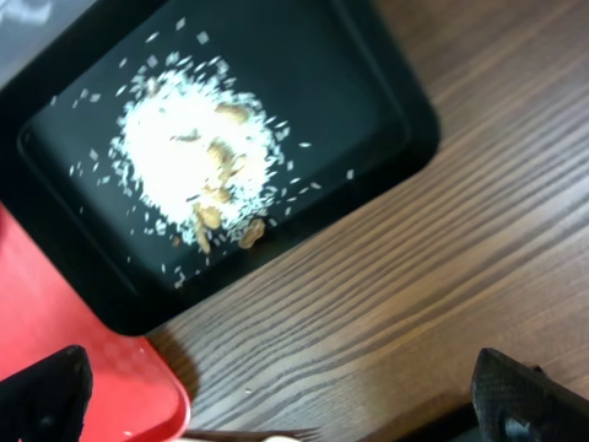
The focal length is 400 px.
<question>the surface at (309, 294) vs the surface at (196, 125), which is further away
A: the surface at (309, 294)
B: the surface at (196, 125)</question>
<answer>A</answer>
<question>the surface at (97, 103) vs the surface at (57, 403), which is further away
A: the surface at (97, 103)
B: the surface at (57, 403)</question>
<answer>A</answer>
<question>Depth estimate for the surface at (565, 120), please.
A: 21.5 in
B: 2.6 in
C: 5.2 in
D: 10.6 in</question>
<answer>D</answer>
<question>How far is the surface at (244, 123) from me, looking through this camera?
A: 10.8 in
B: 41.1 in
C: 21.0 in
D: 5.5 in</question>
<answer>A</answer>
<question>Would you say the surface at (389, 183) sits under 4 in away from the camera?
A: Yes
B: No</question>
<answer>B</answer>
<question>Report the point-to-point distance between the surface at (196, 125) and the surface at (57, 403).
A: 14.3 in
B: 8.6 in
C: 3.1 in
D: 5.2 in</question>
<answer>B</answer>
